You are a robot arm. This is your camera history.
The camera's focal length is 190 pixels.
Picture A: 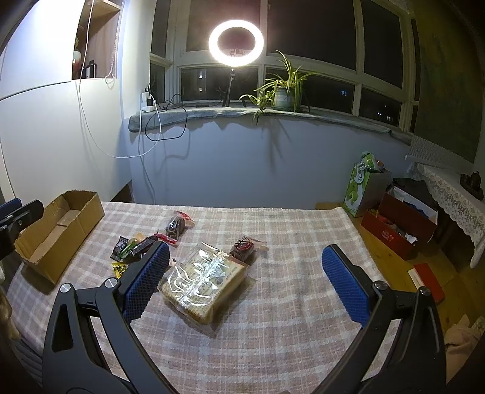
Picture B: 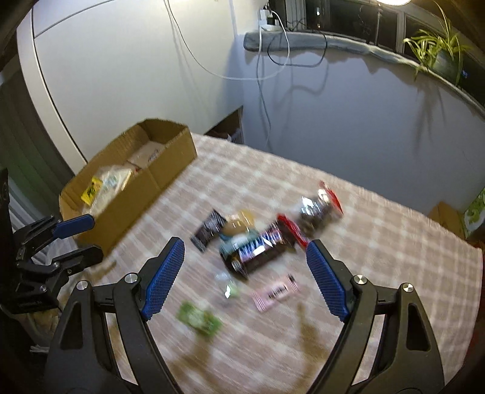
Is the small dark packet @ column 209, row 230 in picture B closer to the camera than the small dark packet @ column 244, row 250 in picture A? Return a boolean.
true
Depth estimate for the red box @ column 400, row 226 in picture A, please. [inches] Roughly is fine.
24 inches
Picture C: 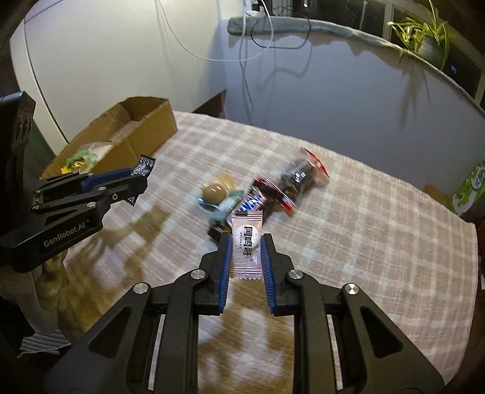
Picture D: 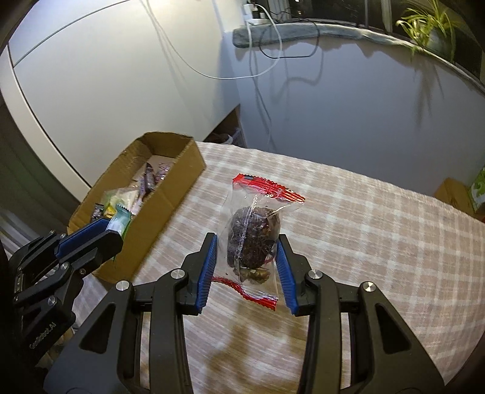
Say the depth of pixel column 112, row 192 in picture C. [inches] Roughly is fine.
5 inches
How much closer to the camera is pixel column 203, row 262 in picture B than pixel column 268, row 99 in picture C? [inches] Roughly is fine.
18 inches
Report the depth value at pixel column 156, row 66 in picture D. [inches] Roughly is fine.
14 inches
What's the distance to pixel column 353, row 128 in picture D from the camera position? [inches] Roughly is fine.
22 inches
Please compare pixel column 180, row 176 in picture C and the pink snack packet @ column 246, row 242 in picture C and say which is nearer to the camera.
the pink snack packet @ column 246, row 242 in picture C
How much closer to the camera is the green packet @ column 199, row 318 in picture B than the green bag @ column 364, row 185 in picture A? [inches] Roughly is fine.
23 inches
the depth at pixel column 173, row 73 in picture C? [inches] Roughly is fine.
18 inches
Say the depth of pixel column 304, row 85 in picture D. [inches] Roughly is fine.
22 inches
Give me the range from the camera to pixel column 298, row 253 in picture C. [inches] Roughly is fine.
7 inches
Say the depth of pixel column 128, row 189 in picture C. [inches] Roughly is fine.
5 inches
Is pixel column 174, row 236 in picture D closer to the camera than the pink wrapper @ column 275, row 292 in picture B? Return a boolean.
false
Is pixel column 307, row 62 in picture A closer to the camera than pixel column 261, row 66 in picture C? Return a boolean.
false
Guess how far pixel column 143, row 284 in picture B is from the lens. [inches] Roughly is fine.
3 inches
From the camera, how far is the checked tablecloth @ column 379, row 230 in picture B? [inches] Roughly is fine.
8 inches
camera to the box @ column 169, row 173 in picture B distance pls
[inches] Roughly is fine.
11 inches
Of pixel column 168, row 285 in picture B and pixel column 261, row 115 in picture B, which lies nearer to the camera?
pixel column 168, row 285 in picture B
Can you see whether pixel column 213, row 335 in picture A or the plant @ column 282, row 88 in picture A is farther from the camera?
the plant @ column 282, row 88 in picture A
